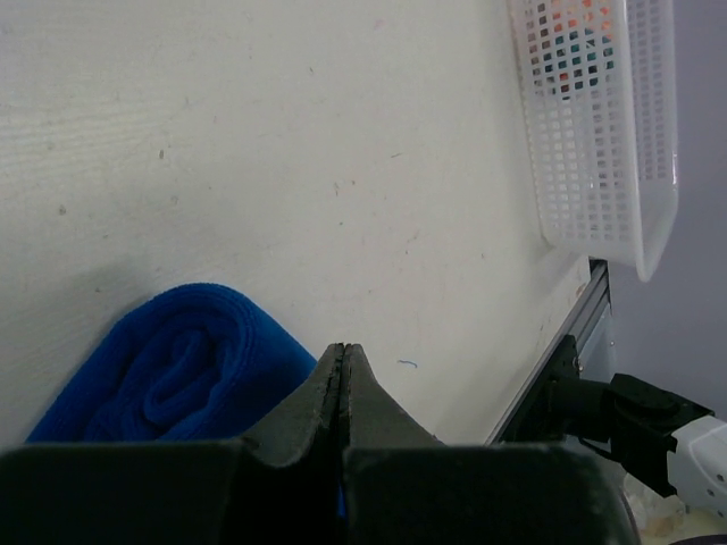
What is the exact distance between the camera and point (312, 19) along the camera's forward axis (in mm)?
243

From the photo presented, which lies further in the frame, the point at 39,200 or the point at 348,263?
the point at 348,263

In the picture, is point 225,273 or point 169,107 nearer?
point 169,107

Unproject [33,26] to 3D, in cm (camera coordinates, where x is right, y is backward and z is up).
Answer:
(-11.5, -14.9, 8.5)

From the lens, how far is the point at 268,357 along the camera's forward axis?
13.9 centimetres

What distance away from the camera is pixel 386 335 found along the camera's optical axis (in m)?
0.30

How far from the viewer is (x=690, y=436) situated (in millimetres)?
375

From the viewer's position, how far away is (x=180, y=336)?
153mm

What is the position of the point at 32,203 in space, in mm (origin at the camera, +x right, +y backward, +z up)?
(-116, -150, 25)

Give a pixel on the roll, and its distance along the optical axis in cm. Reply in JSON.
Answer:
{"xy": [182, 369], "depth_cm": 14.5}

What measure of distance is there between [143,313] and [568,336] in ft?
1.72

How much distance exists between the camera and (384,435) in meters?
0.07

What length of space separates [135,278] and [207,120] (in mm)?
77

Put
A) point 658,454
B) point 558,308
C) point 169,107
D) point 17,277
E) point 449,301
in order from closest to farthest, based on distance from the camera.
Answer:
point 17,277 < point 169,107 < point 449,301 < point 658,454 < point 558,308

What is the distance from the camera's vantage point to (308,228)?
24.4 centimetres

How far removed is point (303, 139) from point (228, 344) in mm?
137

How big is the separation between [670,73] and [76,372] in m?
0.67

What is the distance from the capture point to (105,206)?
0.17m
